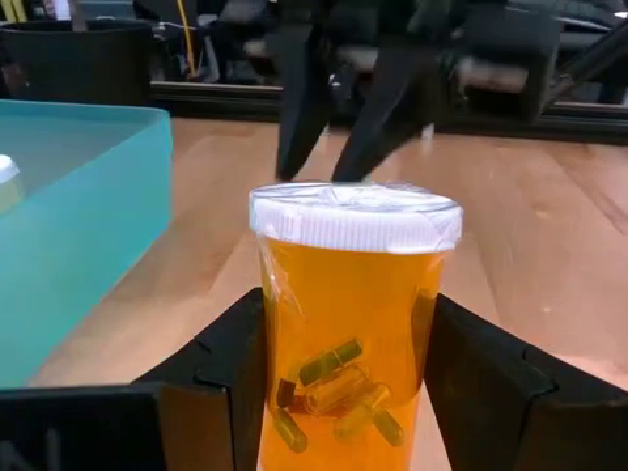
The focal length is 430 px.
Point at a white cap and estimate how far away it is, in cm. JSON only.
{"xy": [359, 216], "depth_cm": 7.7}
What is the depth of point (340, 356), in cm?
8.6
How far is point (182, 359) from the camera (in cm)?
7.0
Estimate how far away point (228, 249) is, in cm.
25.8
